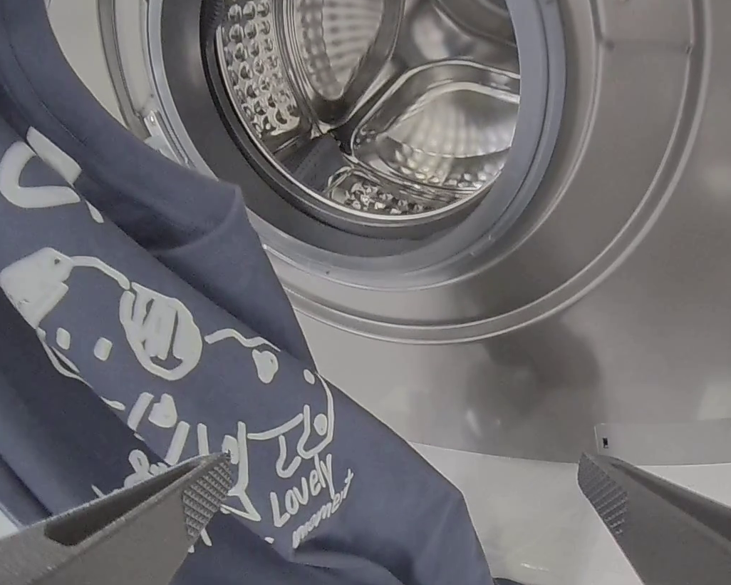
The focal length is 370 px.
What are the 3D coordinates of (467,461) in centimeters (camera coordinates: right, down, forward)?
(13.2, 22.5, 45.8)

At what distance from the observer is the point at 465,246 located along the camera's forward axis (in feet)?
0.80

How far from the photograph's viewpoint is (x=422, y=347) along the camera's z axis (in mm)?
337

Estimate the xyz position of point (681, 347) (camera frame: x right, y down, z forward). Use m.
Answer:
(0.219, 0.042, 0.205)

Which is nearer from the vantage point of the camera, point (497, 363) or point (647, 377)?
point (647, 377)

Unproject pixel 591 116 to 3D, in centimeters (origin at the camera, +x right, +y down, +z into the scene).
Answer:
(11.2, -8.7, 15.3)

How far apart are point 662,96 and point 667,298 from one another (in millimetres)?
125

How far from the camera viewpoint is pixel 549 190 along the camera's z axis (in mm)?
190

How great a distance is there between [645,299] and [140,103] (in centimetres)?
45.7

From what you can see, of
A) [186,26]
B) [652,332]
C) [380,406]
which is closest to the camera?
[652,332]

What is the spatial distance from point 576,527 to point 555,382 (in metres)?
0.20

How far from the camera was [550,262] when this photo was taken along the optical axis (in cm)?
22.0

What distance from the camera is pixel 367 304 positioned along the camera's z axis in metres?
0.34

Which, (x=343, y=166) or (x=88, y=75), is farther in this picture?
(x=343, y=166)

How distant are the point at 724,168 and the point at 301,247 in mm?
313

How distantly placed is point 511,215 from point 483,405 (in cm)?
22.2

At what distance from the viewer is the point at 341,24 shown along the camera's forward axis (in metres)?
0.44

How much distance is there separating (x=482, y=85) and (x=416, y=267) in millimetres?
300

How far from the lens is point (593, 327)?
23.1 centimetres

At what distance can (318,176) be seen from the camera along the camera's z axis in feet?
1.73

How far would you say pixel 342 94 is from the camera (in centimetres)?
53.5

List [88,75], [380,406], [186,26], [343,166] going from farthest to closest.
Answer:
[343,166]
[380,406]
[88,75]
[186,26]

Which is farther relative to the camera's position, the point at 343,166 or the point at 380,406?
the point at 343,166
